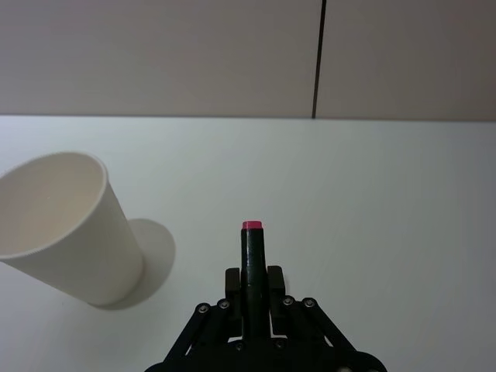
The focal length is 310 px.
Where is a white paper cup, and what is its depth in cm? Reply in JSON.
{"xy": [66, 234], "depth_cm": 18.2}
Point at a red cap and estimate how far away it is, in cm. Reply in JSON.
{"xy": [249, 224], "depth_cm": 17.0}
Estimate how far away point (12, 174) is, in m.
0.216
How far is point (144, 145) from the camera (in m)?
0.399
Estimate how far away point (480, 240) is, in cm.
27.6
